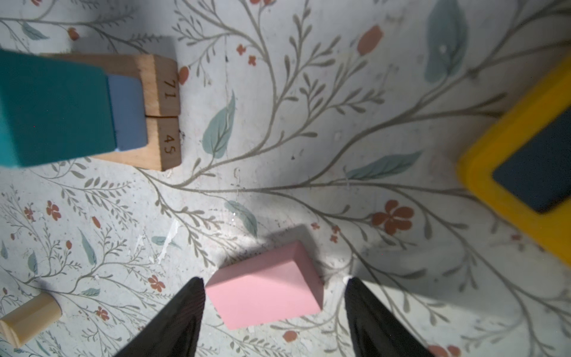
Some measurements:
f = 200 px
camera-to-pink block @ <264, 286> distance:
10.2cm
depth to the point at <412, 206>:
8.5cm
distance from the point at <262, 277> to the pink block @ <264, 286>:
0.5cm
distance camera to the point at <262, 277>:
10.1cm
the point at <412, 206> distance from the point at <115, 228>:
18.7cm
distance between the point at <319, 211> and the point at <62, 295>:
26.8cm
